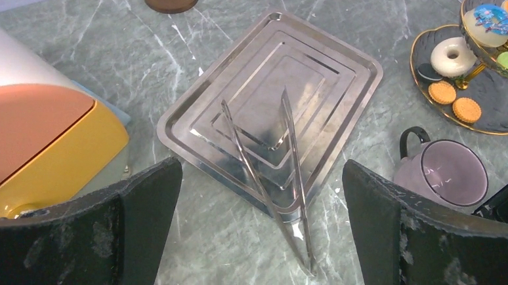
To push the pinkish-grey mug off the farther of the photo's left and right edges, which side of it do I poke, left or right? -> right
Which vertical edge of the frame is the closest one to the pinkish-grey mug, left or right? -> right
